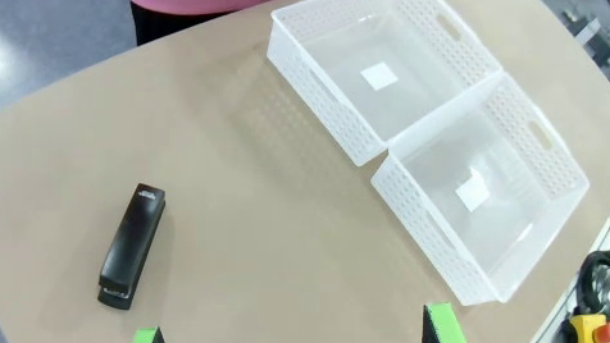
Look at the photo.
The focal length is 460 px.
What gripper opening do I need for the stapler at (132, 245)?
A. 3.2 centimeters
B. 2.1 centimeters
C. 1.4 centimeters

A

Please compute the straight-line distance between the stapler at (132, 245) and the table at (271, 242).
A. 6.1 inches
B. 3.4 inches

A

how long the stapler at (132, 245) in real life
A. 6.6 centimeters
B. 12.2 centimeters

B

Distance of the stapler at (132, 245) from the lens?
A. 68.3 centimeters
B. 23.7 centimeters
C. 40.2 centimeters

C

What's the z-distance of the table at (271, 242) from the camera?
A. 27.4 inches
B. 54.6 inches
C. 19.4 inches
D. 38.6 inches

C

